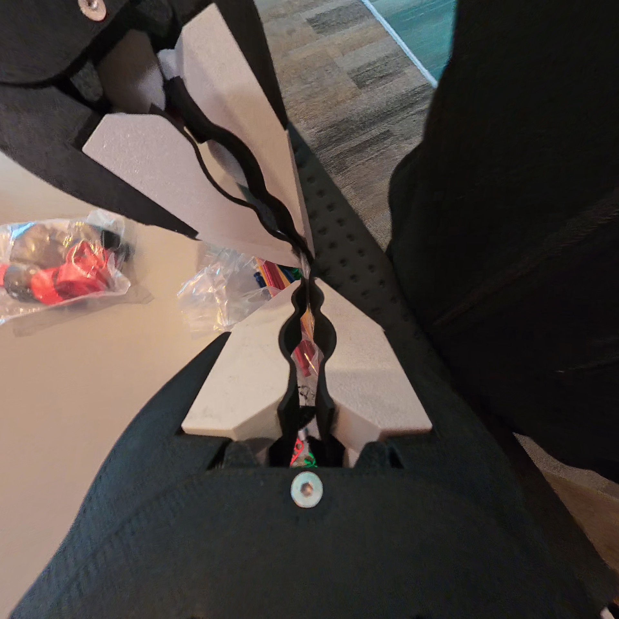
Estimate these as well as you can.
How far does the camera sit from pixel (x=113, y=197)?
8.7 cm.
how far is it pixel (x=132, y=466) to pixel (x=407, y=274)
25.8 cm.
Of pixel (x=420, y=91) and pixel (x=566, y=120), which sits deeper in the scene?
Pixel (x=420, y=91).
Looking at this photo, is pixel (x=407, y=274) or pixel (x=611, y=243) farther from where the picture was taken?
Pixel (x=407, y=274).
